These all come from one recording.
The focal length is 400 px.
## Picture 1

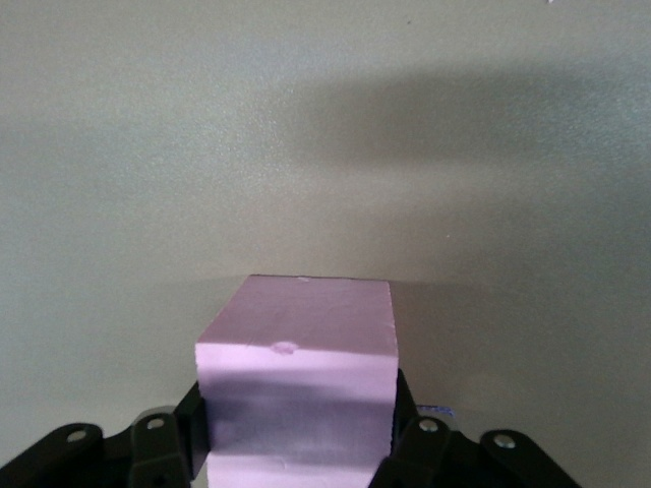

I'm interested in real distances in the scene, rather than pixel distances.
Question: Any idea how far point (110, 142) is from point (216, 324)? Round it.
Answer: 4 inches

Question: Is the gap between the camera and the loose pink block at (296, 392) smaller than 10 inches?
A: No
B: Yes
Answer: B

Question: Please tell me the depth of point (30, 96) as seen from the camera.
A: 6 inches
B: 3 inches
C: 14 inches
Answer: A

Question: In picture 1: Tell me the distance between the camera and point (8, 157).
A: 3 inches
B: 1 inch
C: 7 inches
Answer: C

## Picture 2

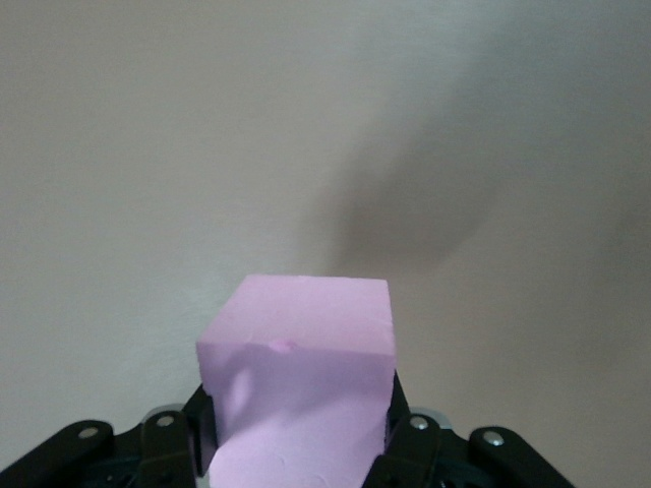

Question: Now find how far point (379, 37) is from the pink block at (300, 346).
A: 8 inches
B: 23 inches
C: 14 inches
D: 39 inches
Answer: A

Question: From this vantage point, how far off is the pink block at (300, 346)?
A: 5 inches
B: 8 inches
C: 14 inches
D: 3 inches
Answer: A

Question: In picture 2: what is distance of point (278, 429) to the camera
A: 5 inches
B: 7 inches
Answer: A

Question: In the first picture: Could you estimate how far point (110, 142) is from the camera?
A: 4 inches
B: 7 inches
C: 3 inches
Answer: B

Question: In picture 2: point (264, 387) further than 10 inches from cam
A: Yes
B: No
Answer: B

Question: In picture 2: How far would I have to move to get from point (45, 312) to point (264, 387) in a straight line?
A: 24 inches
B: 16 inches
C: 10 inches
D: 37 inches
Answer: C

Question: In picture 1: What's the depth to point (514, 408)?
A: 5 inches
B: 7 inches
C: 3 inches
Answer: B

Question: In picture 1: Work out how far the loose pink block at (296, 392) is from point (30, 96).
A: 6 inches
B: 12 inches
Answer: A

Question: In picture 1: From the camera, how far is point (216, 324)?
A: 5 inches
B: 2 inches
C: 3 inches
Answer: A

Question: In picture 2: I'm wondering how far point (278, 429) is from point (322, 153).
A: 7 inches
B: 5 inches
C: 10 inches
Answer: A

